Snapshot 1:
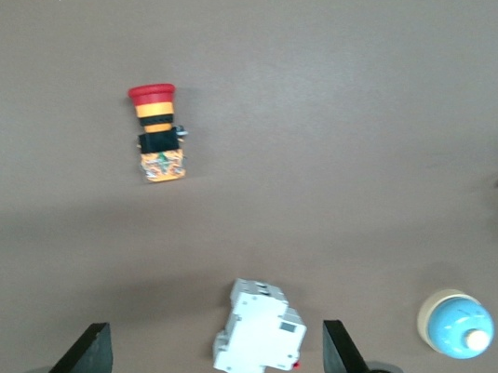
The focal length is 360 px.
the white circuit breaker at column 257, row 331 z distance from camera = 30.6 cm
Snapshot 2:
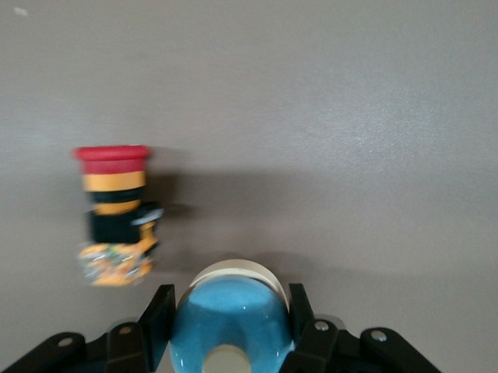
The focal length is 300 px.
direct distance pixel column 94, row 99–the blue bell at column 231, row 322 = 15.4 cm
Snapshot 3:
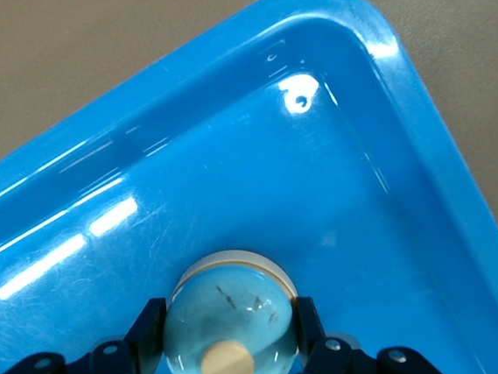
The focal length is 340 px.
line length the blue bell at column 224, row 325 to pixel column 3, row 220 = 10.9 cm
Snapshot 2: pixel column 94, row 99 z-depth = 18.5 cm
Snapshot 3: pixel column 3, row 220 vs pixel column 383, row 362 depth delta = 4.8 cm
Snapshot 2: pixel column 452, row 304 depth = 18.0 cm
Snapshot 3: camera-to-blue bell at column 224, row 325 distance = 12.6 cm
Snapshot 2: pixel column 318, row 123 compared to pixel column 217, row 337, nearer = pixel column 217, row 337
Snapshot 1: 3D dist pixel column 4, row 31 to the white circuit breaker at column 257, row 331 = 32.7 cm
